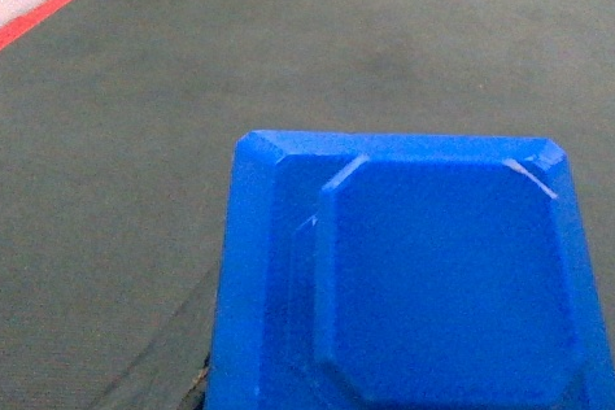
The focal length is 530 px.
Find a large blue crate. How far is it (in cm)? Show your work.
Position in the image: (441, 280)
Edges: (221, 282), (592, 282)
Size in the image = 592 - 221 = 371 px
Physical size ≈ 4.6 cm
Distance from the camera = focal length × physical size / size in the image = 530 × 4.6 / 371 = 6.6 cm
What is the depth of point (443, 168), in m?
0.066
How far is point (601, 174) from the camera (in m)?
0.528
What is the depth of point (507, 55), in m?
0.795
